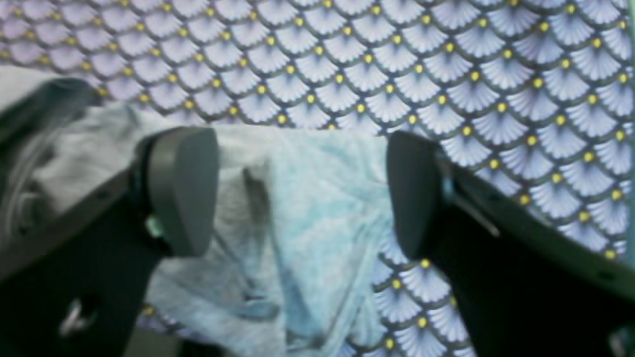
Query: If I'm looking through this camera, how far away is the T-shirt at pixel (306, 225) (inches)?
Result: Approximately 7.9 inches.
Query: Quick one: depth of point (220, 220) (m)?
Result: Close to 0.190 meters.
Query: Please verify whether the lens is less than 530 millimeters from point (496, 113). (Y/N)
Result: Y
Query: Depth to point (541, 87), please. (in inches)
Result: I'd say 8.7 inches.
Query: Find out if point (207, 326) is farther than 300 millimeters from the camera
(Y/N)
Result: N
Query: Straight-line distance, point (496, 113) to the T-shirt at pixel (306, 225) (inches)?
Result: roughly 6.1 inches
